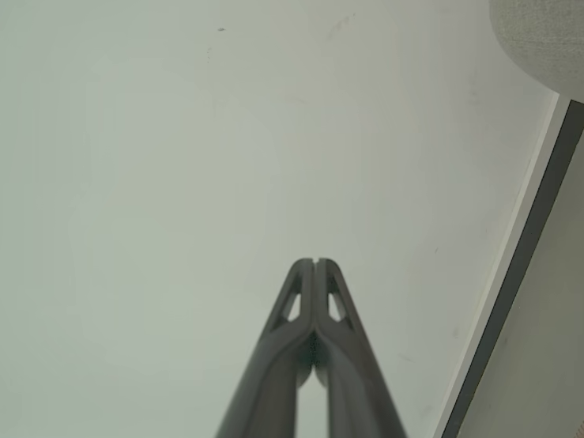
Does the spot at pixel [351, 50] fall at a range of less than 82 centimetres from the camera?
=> yes
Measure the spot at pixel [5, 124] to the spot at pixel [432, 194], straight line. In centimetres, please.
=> 69.3
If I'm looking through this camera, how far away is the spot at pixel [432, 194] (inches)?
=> 25.9
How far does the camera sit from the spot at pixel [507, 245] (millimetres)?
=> 693
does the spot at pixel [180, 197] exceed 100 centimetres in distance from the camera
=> no
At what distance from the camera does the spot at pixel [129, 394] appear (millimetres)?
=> 847
